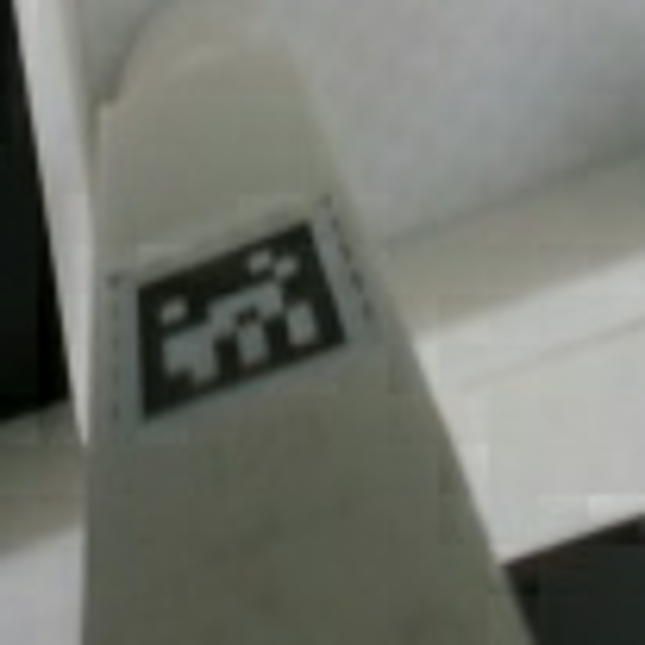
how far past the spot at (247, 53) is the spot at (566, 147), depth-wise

4.4 centimeters.

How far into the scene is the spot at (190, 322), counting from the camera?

It's 10.3 centimeters away.

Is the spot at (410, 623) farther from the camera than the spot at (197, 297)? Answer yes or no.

No.

